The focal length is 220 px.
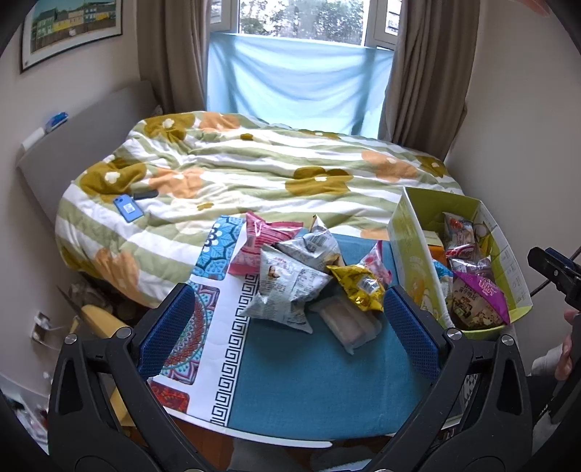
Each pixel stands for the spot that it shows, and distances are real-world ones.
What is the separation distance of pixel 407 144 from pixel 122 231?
1703 millimetres

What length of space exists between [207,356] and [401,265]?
0.386m

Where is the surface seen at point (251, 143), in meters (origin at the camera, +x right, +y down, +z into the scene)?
(-0.197, -0.397, 1.060)

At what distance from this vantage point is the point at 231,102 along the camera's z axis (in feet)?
4.377

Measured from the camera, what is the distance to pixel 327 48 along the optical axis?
108.1 centimetres

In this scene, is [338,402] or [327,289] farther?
[327,289]

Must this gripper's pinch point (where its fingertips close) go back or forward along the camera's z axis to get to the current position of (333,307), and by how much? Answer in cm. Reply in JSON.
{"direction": "forward", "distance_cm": 21.1}

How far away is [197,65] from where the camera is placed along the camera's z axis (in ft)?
3.390

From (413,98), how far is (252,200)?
3.885 ft

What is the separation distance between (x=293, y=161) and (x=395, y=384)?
0.933 m

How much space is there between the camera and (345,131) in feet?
4.820

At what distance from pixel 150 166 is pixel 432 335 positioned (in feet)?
3.567

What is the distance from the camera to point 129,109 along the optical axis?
942mm

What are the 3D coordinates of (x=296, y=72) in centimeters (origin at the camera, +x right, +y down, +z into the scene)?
(3.9, -95.2, 119.1)

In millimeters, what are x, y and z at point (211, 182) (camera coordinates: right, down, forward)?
(-336, -174, 897)

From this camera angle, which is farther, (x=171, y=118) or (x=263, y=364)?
(x=171, y=118)

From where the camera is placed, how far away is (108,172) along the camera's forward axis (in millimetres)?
718

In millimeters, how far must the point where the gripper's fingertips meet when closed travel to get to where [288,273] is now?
200

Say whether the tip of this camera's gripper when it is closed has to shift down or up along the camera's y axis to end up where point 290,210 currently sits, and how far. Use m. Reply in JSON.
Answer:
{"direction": "up", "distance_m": 0.078}

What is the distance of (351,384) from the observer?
26.9 cm

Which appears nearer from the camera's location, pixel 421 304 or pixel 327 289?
pixel 421 304

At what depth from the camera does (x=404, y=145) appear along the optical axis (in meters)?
1.373

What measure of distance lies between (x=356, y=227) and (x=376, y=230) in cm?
7.8

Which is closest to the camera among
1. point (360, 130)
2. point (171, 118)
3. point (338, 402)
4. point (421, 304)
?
point (338, 402)

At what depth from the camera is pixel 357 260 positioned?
0.444m

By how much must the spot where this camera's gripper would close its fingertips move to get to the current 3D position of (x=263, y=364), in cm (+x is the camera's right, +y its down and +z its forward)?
(-4.1, 18.2, 16.2)

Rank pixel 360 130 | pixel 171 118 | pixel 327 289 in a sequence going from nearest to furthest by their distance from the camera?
pixel 327 289, pixel 171 118, pixel 360 130
